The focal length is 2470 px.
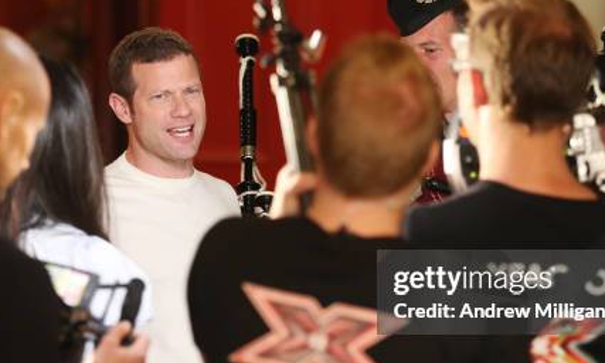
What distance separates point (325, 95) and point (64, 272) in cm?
96

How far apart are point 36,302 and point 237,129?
7.30 meters

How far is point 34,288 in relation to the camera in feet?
10.9

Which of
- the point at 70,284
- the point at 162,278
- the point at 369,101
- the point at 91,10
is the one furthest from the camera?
the point at 91,10

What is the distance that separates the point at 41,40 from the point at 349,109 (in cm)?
1005

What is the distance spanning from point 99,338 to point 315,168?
49 cm

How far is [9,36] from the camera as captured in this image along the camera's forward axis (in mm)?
3642

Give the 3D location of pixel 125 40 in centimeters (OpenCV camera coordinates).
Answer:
(-43, -34, 594)

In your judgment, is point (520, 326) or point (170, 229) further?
point (170, 229)

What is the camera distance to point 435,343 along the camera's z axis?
3.20m

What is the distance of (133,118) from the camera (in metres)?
5.85

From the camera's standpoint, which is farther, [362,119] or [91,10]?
[91,10]

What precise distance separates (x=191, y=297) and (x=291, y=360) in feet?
0.80

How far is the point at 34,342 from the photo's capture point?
10.8 ft

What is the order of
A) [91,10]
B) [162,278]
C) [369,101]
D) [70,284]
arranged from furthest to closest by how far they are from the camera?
[91,10] → [162,278] → [70,284] → [369,101]

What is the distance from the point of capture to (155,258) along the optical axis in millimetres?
5420

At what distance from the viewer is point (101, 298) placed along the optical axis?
412 centimetres

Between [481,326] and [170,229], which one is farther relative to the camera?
[170,229]

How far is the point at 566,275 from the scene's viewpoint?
373cm

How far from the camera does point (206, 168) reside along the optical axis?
10.8m

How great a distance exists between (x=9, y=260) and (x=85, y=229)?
1.06 metres

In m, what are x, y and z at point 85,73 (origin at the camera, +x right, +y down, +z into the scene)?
(-1.19, -0.59, 13.55)

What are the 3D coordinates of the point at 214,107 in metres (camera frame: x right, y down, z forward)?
(-0.38, -0.33, 10.79)
